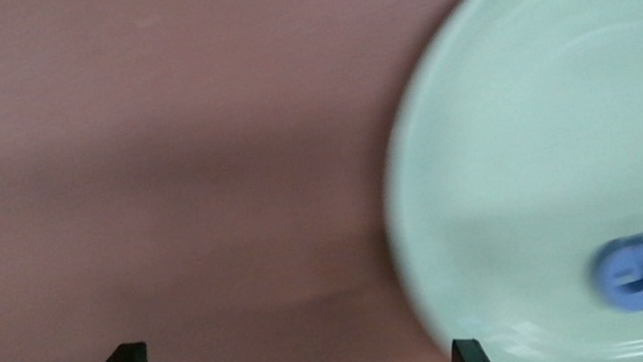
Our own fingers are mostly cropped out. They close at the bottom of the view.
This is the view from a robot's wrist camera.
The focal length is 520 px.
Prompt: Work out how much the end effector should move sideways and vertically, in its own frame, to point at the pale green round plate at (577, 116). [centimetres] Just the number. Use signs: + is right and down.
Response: [10.7, -7.3]

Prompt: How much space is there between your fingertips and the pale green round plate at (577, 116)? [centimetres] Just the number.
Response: 13.7

